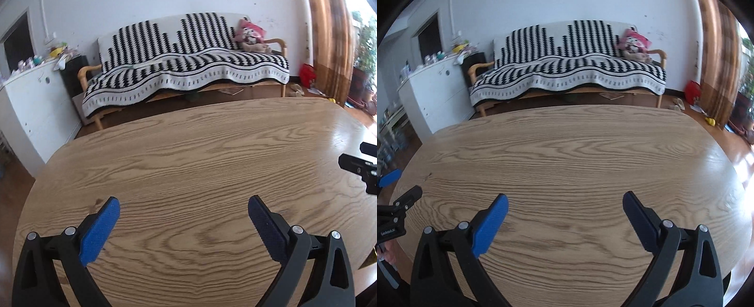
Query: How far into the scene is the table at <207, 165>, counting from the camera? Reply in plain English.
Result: The depth of the table at <207, 165> is 29.2 cm.
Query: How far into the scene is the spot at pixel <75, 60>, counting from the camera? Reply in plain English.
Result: The depth of the spot at pixel <75, 60> is 107.7 cm.
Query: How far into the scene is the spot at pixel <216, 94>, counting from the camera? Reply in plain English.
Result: The depth of the spot at pixel <216, 94> is 160.8 cm.
